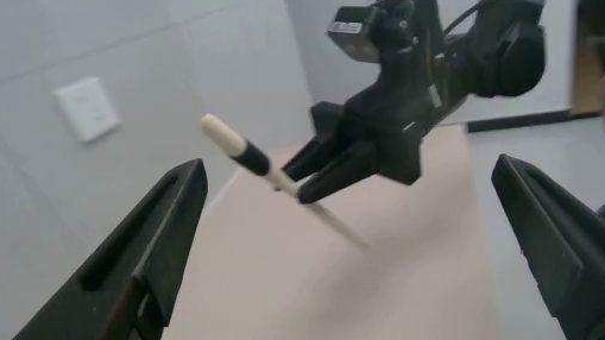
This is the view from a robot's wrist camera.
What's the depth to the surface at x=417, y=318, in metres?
The camera is 0.523 m from the surface at x=417, y=318.
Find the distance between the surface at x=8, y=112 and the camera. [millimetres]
About 553 mm.
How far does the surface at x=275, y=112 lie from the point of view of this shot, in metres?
Close to 1.396 m.
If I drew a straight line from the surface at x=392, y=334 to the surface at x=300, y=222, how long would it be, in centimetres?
36.2 cm or so.
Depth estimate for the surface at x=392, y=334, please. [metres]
It's roughly 0.509 m from the lens.
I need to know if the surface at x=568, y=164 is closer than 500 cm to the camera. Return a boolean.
true
